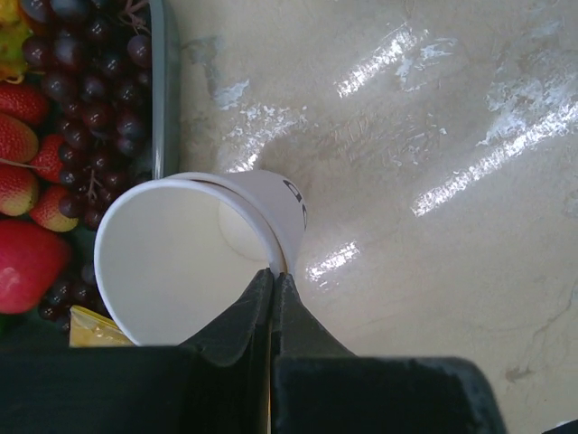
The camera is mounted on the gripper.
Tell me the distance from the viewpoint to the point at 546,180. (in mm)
267 mm.
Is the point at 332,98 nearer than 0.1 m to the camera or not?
No.
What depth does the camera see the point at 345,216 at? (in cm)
29.6 cm.
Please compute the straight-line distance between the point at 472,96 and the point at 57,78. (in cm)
28.4 cm.
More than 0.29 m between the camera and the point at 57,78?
No.
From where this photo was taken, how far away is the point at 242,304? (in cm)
10.2 cm.
